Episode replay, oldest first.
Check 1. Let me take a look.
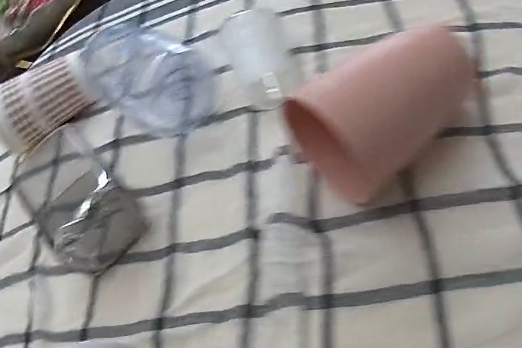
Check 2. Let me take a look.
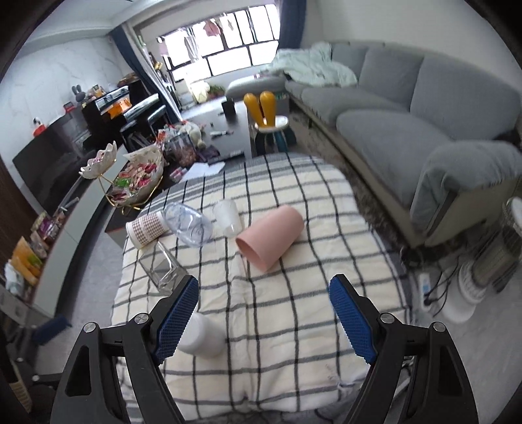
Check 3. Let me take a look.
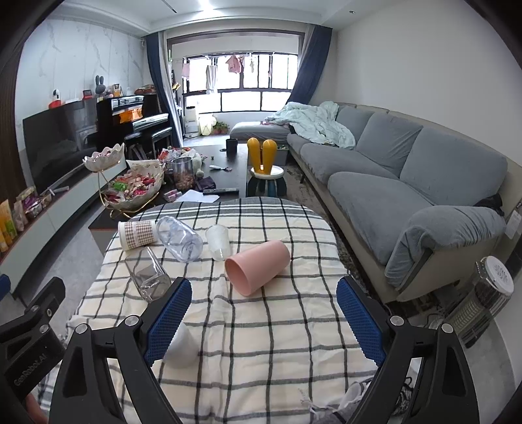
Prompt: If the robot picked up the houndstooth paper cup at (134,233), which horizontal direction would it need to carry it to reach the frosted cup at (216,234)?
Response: Right.

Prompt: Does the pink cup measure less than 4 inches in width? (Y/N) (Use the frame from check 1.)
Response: Y.

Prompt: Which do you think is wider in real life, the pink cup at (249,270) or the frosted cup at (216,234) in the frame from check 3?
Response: The pink cup.

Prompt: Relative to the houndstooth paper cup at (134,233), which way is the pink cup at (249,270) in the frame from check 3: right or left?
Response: Right.

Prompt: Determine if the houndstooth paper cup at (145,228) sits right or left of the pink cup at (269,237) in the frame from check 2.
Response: Left.

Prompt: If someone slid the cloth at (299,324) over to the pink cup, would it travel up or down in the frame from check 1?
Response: Up.

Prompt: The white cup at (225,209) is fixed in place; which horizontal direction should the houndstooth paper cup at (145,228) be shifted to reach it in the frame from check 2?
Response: Right.

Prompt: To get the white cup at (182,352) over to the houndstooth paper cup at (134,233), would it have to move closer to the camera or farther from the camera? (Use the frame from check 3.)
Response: Farther.

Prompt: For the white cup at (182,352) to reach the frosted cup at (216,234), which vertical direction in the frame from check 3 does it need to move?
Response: Up.

